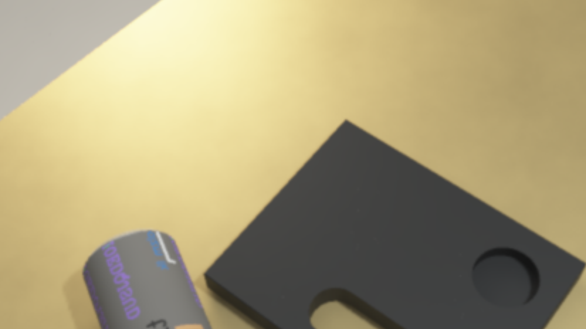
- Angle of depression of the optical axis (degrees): 56
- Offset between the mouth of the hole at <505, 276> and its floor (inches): 0.4
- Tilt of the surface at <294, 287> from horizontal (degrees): 0
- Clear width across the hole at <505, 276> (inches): 1.4
